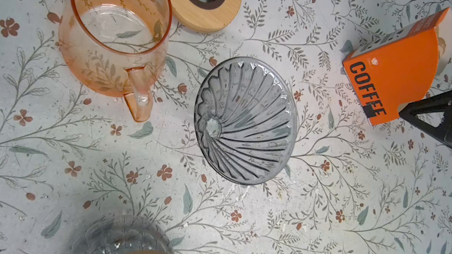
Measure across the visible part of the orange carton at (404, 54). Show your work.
Actual size ≈ 9.1 cm
Edge pixels: (394, 31), (424, 96)
Size in the image = sqrt((424 - 394)^2 + (96 - 31)^2) = 72 px
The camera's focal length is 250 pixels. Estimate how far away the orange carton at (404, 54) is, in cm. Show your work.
Distance = focal length * actual size / size in the image = 250 * 9.1 / 72 = 31.6 cm
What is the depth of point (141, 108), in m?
0.213
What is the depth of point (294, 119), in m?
0.253
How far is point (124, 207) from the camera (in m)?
0.268
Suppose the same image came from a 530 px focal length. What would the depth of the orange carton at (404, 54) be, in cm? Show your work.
Distance = focal length * actual size / size in the image = 530 * 9.1 / 72 = 67.0 cm
